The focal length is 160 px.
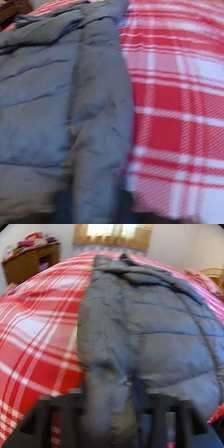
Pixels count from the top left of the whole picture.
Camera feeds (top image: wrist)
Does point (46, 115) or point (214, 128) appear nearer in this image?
point (214, 128)

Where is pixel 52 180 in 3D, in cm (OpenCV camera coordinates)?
(-4.6, 5.3, 10.9)

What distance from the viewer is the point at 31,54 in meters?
0.23

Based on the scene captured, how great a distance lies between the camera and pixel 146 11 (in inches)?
12.49

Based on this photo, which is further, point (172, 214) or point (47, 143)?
point (47, 143)

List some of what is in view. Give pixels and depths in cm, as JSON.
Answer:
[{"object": "jacket", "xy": [12, 106], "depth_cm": 15.6}]

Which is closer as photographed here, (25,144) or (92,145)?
(92,145)

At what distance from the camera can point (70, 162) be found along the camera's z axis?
11.2 centimetres

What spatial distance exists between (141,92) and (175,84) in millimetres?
39

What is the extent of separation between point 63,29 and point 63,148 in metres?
0.21

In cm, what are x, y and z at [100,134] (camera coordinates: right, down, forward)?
(-0.8, 1.6, 11.2)

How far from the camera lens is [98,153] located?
0.339 feet

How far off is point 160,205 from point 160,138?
2.09 inches

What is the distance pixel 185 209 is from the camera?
85 mm

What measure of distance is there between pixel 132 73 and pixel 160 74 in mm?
32

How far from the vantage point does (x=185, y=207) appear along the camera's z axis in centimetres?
8.6

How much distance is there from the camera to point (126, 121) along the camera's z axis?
0.12 m

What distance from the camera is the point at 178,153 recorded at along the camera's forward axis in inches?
4.44
